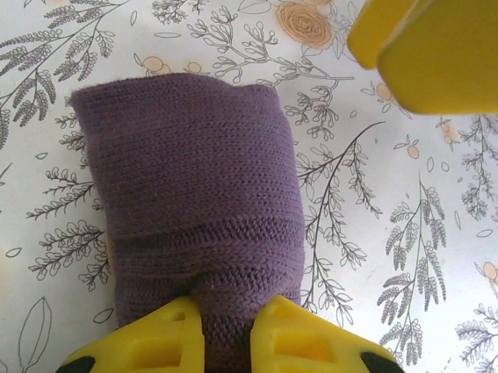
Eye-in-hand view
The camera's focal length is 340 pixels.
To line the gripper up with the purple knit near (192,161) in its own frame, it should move 1 cm left and 4 cm up.
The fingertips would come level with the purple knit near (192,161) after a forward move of 1 cm.
